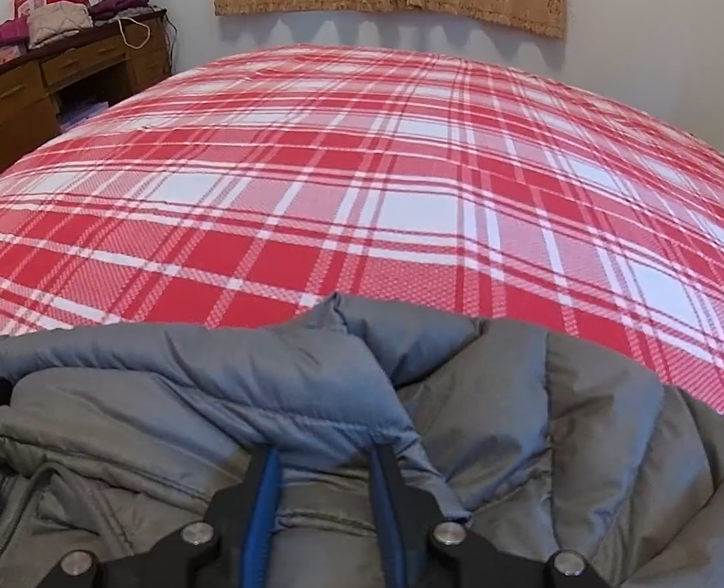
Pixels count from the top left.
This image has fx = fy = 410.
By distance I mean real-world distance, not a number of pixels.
Going straight from the spot at <207, 285> to the spot at <361, 232> covers 8 cm.
Comparing how far the spot at <207, 285> and the spot at <361, 232> are from the camera, the farther is the spot at <361, 232>.
The distance from the camera to the spot at <374, 209> is 23 cm.
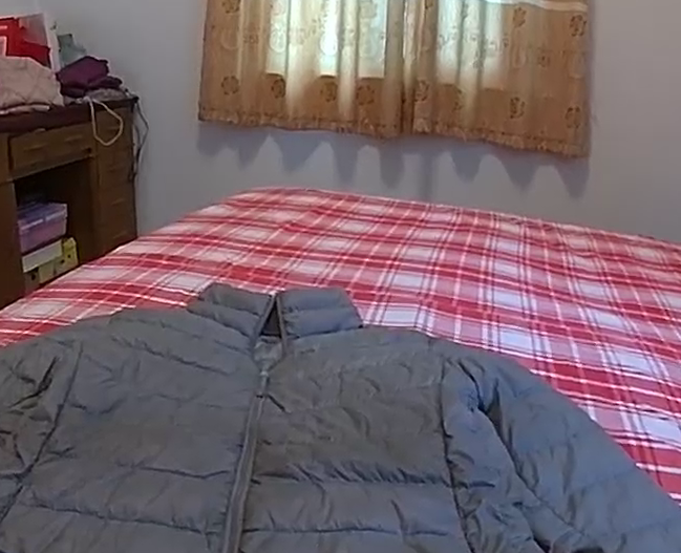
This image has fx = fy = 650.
Going straight from the spot at <534, 15> to the spot at <605, 483> covers 200 cm.
Comparing how far the spot at <513, 168> and the spot at <24, 409> are from the camera, the farther is the spot at <513, 168>.
The distance from the camera to the spot at <675, 41> is 201 cm.
